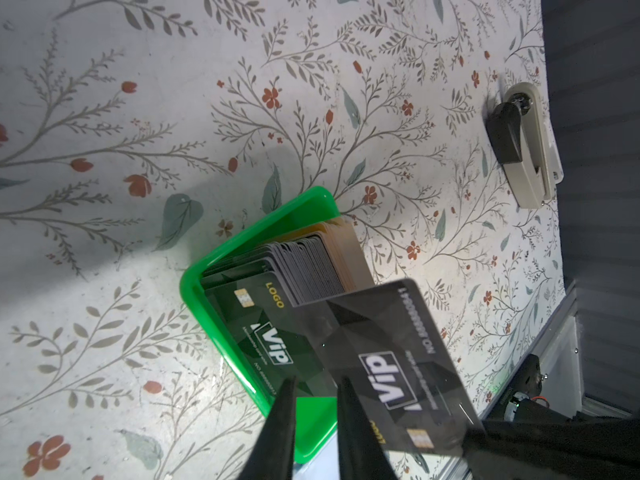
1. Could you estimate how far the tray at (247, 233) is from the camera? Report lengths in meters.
0.136 meters
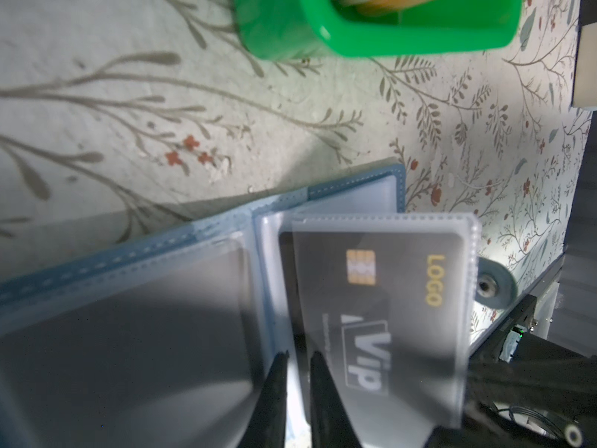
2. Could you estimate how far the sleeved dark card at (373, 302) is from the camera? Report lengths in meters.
0.078 meters
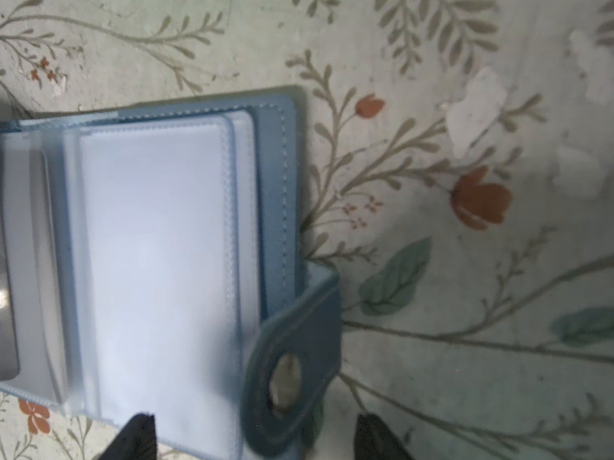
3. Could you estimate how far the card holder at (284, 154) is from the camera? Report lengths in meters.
0.096 meters
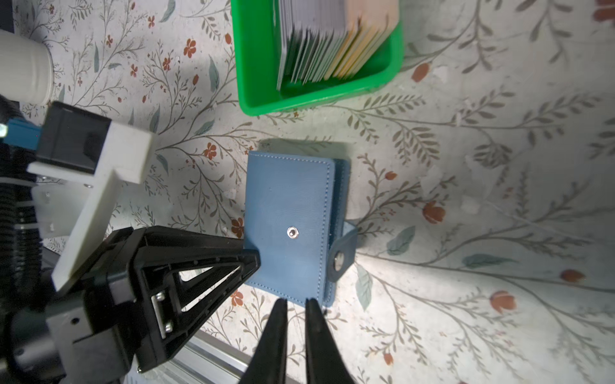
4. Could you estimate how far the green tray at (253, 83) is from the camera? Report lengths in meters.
0.143 meters
